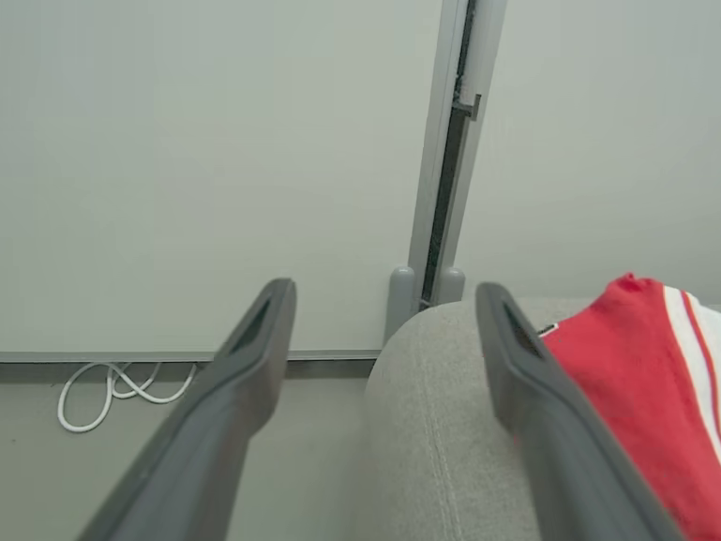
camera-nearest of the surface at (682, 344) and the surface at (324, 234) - the surface at (682, 344)
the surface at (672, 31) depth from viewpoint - 22 inches
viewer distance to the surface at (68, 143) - 23 inches
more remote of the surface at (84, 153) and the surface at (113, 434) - the surface at (113, 434)
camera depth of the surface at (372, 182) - 25 inches
